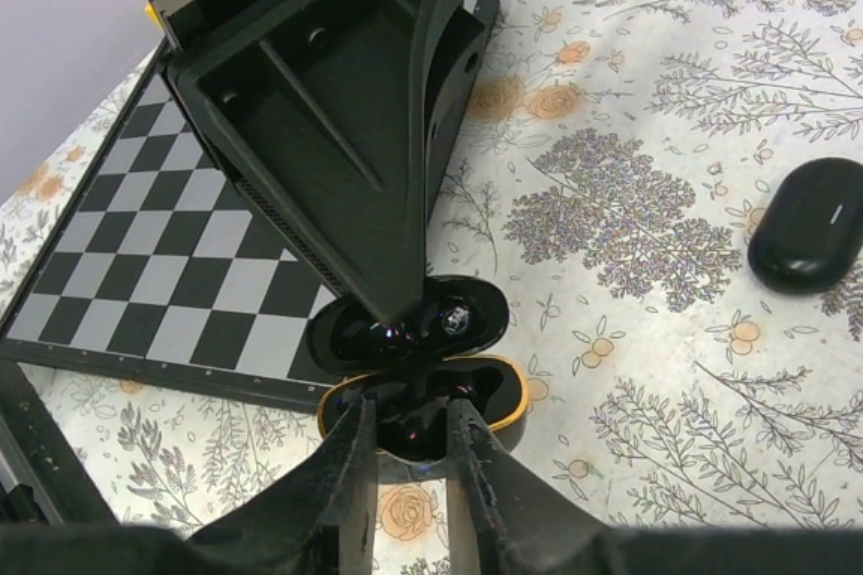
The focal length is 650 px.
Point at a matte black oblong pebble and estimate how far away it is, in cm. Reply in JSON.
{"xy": [812, 231], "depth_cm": 26.5}
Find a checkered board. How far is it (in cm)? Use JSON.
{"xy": [168, 298], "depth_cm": 40.2}
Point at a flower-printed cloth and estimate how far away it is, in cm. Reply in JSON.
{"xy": [742, 406], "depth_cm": 26.6}
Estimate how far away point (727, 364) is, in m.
0.276
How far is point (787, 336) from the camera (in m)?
0.272
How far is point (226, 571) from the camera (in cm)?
4.2
